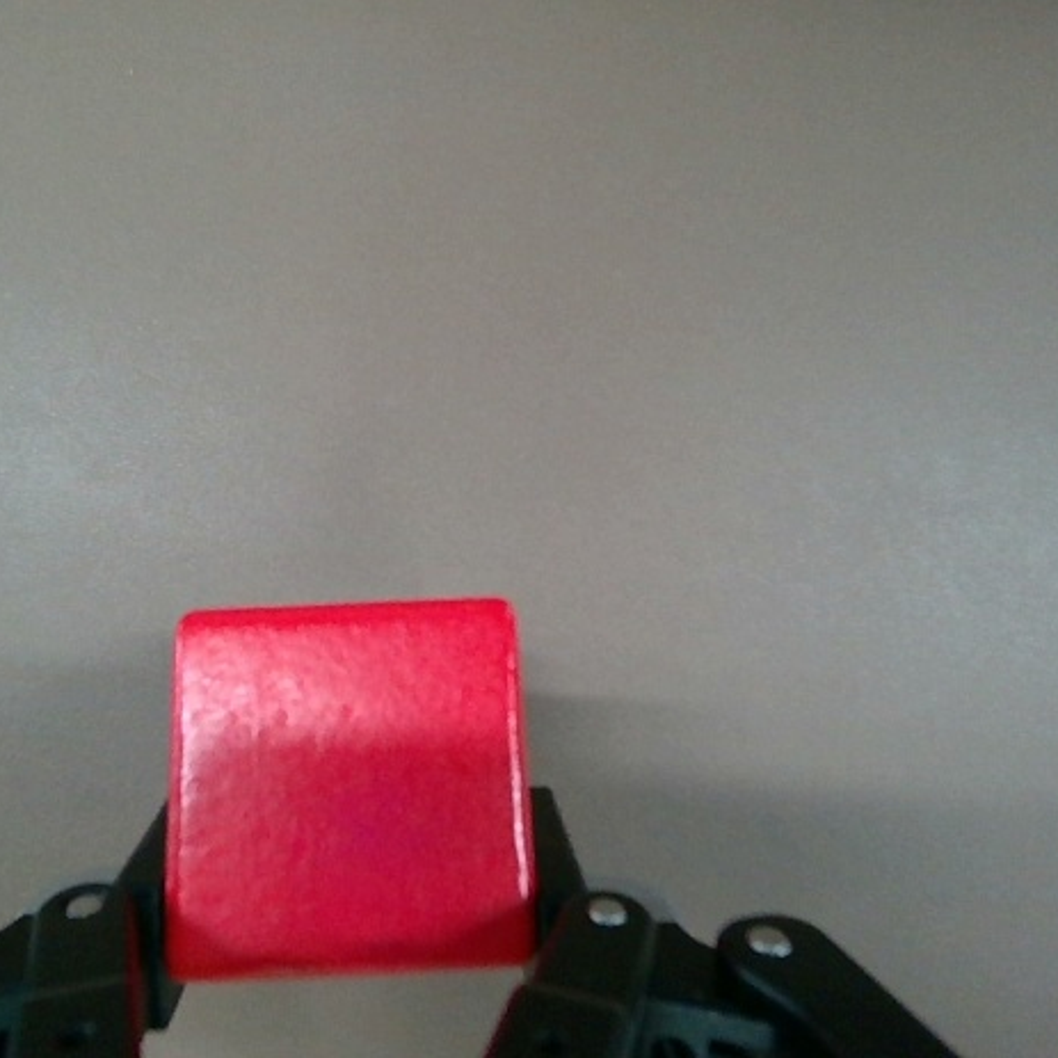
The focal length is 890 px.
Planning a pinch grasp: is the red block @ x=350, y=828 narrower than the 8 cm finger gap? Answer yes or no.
Yes.
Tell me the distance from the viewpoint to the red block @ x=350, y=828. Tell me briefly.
Seen from the camera, the red block @ x=350, y=828 lies at a depth of 5 in.
